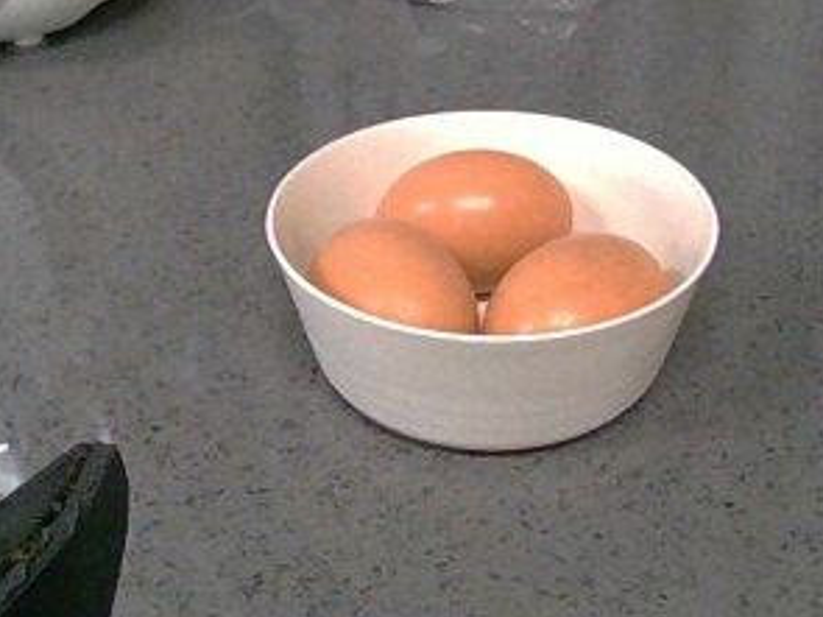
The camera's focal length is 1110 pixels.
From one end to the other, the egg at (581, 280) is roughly 4.4 cm.
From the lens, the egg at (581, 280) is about 27.0 cm away.
